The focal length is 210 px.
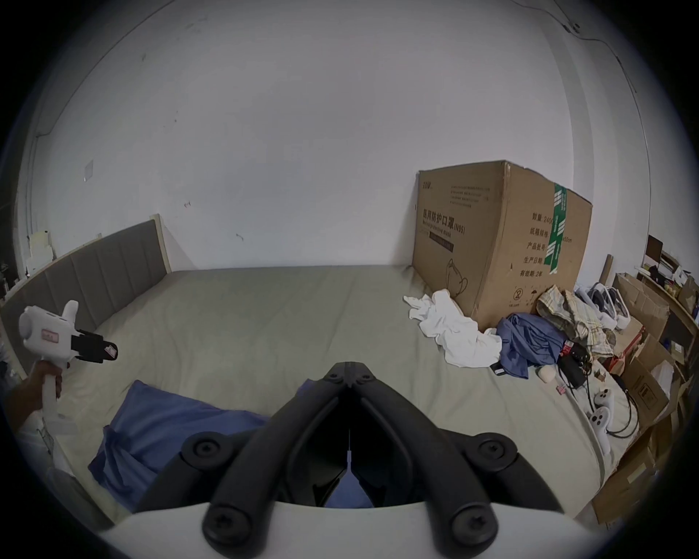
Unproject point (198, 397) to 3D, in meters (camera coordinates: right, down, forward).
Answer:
(-0.326, 0.253, 0.323)

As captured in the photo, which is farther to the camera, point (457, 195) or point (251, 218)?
point (251, 218)

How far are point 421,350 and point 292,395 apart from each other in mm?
328

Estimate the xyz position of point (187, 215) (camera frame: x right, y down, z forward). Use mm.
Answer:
(-929, -372, 918)

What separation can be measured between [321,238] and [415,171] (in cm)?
58.0

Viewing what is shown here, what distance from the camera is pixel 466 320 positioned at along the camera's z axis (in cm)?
52.6

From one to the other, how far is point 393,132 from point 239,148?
76.4 centimetres

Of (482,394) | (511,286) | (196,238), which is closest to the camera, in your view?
(482,394)

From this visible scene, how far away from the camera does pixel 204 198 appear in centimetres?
89.3

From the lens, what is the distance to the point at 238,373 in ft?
1.325

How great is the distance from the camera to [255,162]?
33.32 inches

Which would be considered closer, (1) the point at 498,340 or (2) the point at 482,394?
(2) the point at 482,394

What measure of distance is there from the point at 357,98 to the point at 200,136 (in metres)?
0.843

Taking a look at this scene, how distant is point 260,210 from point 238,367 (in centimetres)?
79.3

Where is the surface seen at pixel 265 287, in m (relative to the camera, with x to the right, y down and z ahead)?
(-0.348, 0.029, 0.818)

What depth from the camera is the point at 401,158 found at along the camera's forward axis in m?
0.870

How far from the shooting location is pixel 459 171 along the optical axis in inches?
21.57

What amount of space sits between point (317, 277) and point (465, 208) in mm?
657

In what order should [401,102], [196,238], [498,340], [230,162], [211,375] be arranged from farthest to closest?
[196,238] > [230,162] > [401,102] > [498,340] > [211,375]

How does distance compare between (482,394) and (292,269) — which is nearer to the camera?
(482,394)

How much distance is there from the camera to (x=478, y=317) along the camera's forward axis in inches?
20.25

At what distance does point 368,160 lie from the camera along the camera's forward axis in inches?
34.42

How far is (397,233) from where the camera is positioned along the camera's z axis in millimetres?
1030
